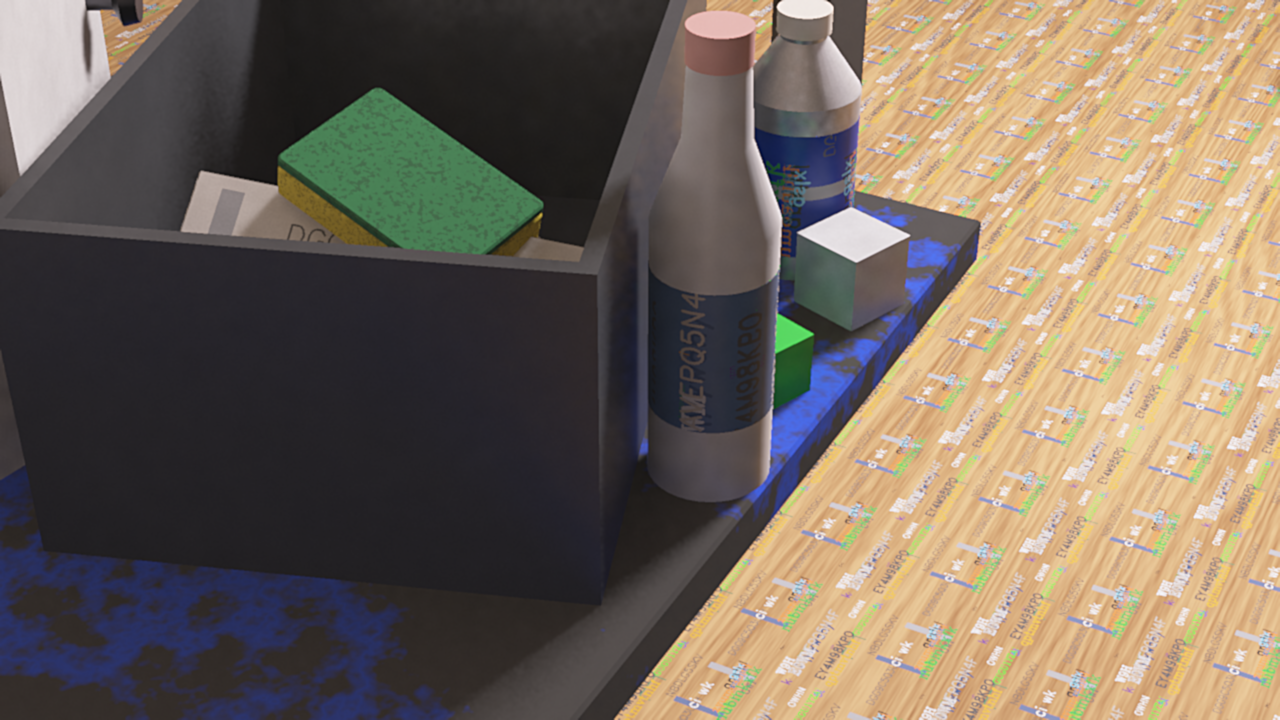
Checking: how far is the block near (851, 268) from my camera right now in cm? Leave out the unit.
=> 101.4
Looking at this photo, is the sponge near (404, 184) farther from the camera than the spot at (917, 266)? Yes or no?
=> No
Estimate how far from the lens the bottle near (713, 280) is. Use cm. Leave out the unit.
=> 83.6
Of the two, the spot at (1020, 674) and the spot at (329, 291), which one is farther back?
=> spot at (1020, 674)
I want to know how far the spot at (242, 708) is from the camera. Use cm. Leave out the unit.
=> 78.3
